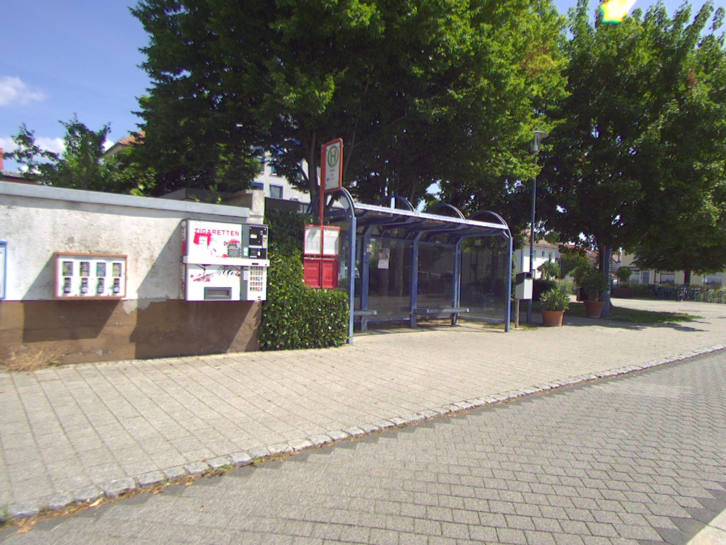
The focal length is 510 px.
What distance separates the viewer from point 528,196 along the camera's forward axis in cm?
1625

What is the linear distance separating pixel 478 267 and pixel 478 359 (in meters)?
16.3

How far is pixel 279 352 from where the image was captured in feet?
24.2

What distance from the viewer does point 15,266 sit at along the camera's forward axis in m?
5.75

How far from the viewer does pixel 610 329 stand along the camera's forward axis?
12280 mm

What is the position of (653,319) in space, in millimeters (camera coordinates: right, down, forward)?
(8502, 1335, 14758)

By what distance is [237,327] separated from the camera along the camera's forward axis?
7.33 metres

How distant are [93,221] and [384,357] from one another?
163 inches

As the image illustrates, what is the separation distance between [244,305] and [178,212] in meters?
1.53

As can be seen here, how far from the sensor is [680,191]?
51.4 ft

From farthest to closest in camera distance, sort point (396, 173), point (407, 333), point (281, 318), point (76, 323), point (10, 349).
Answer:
point (396, 173)
point (407, 333)
point (281, 318)
point (76, 323)
point (10, 349)

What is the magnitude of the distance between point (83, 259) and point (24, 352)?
116 cm

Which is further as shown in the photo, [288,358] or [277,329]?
[277,329]

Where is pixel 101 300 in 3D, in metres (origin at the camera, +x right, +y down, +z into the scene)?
(-3.15, 0.33, 6.24)

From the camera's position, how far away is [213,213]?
7121 mm

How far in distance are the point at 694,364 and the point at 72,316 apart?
29.9ft

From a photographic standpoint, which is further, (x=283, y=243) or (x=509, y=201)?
(x=509, y=201)

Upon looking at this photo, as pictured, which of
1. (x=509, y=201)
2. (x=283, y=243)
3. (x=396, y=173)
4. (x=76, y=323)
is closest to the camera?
(x=76, y=323)

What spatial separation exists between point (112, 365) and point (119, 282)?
3.10 ft

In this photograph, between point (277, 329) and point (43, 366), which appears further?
point (277, 329)

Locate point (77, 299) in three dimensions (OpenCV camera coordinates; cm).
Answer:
(-333, 30, 608)

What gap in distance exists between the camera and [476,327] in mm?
11715

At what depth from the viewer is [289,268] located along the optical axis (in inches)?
309
